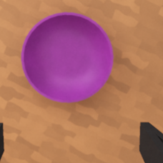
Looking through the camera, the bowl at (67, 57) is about 0.40m away.
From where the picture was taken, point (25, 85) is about 0.41m away.
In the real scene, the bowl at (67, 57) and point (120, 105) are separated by 0.10m, point to point.
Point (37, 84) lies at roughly 0.39m from the camera.
